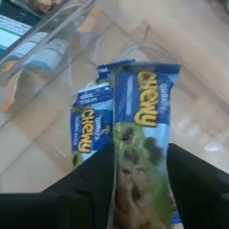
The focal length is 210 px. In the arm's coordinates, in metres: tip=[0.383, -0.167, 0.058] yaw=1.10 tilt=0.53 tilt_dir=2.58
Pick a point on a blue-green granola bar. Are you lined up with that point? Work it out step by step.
Blue-green granola bar: at (140, 102)
Spot straight below the gripper: (140, 151)
Gap right in the image ≈ -0.002 m
Gap up in the image ≈ 0.022 m
Image right, in the arm's axes = (cos(yaw), sin(yaw)) = (cos(1.10), sin(1.10)) = (0.454, 0.891)
Image up, in the arm's axes = (-sin(yaw), cos(yaw)) = (-0.891, 0.454)
Move = gap right * image right + gap up * image up = -0.002 * (0.454, 0.891) + 0.022 * (-0.891, 0.454) = (-0.021, 0.008) m
Target = tip + move = (0.383, -0.167) + (-0.021, 0.008) = (0.362, -0.159) m
Length of the move = sqrt((-0.021)^2 + 0.008^2) = 0.022 m
Lined up (within 0.02 m)? 0.022 >= 0.02, so no
